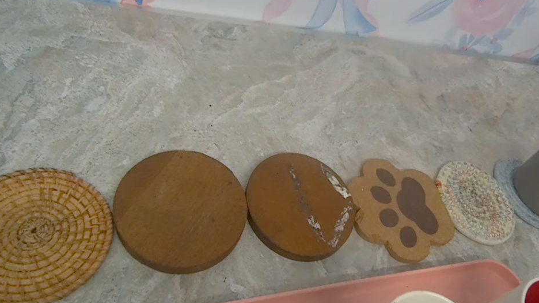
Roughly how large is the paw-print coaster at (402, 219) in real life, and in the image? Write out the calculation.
Real size ≈ 11.3 cm
Opposite edges: (375, 158), (420, 260)
Size in the image = √((420 − 375)² + (260 − 158)²) = 111 px
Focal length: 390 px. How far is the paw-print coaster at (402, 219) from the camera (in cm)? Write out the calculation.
Distance = focal length × real size ÷ size in the image = 390 × 11.3 ÷ 111 = 39.7 cm
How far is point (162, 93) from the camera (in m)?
0.393
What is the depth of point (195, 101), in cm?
40.1
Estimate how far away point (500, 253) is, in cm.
42.3
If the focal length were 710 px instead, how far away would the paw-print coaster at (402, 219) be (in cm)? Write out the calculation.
Distance = focal length × real size ÷ size in the image = 710 × 11.3 ÷ 111 = 72.3 cm
